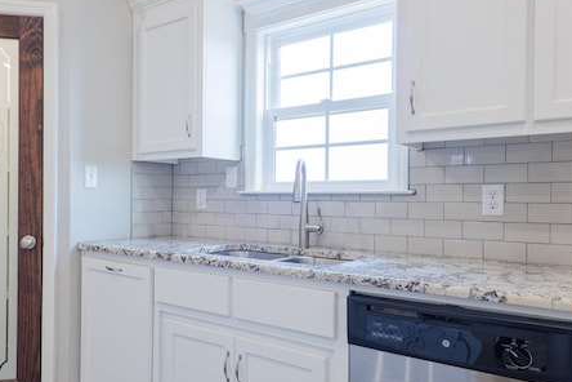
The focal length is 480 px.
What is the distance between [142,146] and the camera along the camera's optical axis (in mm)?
2752

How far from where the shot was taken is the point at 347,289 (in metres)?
1.59

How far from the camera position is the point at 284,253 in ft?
7.79

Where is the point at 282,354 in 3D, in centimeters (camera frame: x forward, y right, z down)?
(173, -1, 59)

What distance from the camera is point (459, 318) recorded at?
1.38 metres

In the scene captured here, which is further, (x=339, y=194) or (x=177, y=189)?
(x=177, y=189)

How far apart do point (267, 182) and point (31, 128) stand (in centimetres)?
128

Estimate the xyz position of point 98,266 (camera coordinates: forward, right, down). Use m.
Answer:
(2.39, -0.96, 0.39)

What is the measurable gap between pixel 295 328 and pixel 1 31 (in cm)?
209

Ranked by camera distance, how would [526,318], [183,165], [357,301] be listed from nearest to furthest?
[526,318], [357,301], [183,165]

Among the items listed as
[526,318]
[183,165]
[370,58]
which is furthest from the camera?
[183,165]

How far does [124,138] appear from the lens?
9.05ft

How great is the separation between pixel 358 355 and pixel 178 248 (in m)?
1.07

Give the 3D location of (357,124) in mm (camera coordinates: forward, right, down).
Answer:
(2463, 361, -337)

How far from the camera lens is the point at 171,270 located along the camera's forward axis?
207cm

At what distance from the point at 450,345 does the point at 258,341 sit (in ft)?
2.34

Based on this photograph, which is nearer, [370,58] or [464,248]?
[464,248]

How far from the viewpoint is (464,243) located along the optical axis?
2054 millimetres

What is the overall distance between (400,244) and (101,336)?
1.56 meters

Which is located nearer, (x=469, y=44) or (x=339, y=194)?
(x=469, y=44)

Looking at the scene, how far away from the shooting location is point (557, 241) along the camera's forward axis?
1.87 metres

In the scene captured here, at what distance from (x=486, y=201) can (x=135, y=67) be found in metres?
2.02

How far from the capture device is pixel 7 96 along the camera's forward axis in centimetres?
240
